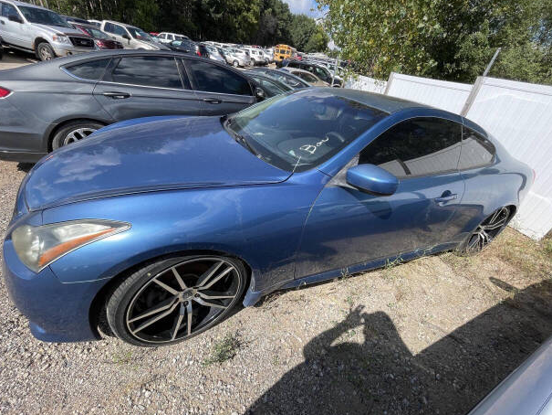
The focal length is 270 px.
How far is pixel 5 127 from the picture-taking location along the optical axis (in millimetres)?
2603

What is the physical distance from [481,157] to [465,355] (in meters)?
1.68

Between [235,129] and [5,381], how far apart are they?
81.1 inches

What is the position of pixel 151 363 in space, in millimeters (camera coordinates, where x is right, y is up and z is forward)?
(-739, -925, 1595)

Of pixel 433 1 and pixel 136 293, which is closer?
pixel 136 293

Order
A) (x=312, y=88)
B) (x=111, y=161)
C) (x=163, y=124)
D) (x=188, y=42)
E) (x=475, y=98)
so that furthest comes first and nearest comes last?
(x=188, y=42) → (x=475, y=98) → (x=312, y=88) → (x=163, y=124) → (x=111, y=161)

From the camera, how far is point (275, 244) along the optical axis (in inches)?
62.9

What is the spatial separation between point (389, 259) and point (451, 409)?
1.02 m

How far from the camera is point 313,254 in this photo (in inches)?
71.2

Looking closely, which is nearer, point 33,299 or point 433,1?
point 33,299

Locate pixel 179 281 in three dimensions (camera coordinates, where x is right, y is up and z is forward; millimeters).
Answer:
(-551, -418, 1526)

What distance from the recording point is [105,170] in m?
1.55

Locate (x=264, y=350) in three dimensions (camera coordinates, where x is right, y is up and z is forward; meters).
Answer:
(-0.08, -0.93, 1.76)

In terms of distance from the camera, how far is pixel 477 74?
11.2 metres

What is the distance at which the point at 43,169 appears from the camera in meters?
1.65

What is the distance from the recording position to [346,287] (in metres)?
2.35

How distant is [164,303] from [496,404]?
158cm

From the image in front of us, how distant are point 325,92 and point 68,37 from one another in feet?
32.1

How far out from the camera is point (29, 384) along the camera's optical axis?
140 centimetres

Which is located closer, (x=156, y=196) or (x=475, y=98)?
(x=156, y=196)

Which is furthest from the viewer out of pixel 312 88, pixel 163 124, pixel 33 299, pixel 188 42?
pixel 188 42

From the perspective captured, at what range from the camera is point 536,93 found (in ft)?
11.9

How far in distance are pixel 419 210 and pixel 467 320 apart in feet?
3.63
